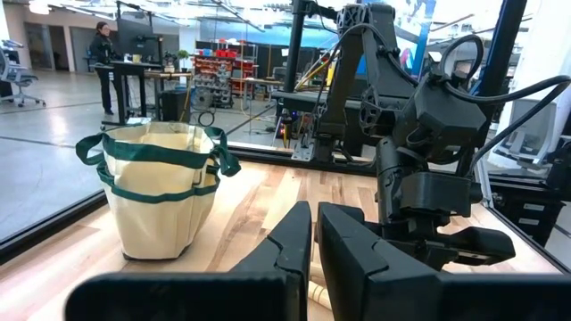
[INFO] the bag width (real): 6.0 inches
